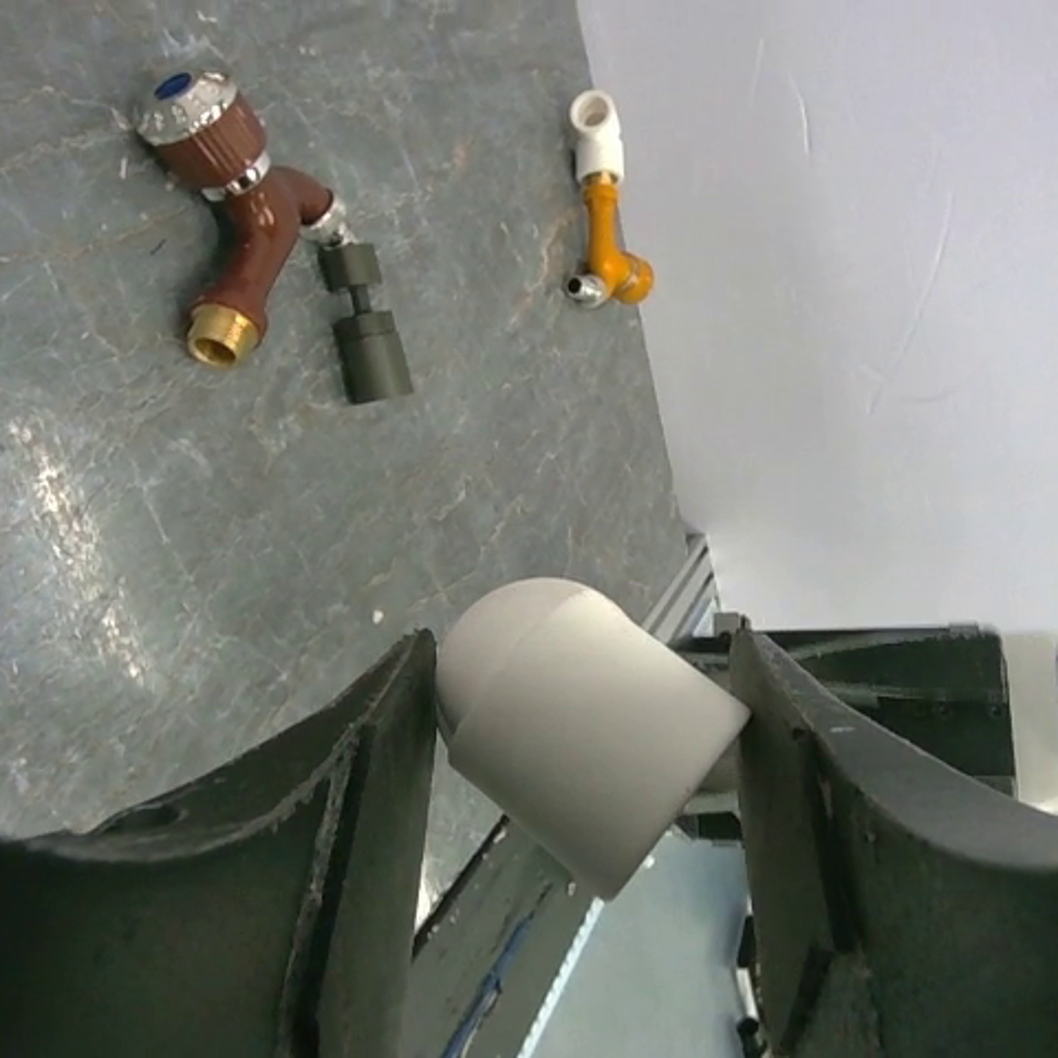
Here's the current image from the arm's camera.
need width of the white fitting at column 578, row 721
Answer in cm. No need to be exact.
Maybe 3 centimetres.
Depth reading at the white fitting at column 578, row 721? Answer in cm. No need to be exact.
About 11 centimetres.
